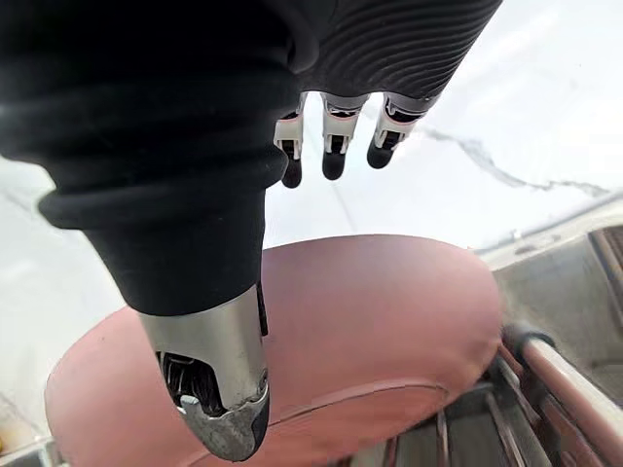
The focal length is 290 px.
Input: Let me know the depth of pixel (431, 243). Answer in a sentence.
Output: Pixel (431, 243) appears at a camera distance of 14.3 centimetres.
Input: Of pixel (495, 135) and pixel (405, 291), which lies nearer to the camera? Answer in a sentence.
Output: Of pixel (495, 135) and pixel (405, 291), the shallower in depth is pixel (405, 291).
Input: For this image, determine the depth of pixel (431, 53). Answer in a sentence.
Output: The camera is separated from pixel (431, 53) by 7.2 centimetres.
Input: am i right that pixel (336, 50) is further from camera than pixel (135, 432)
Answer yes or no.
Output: No
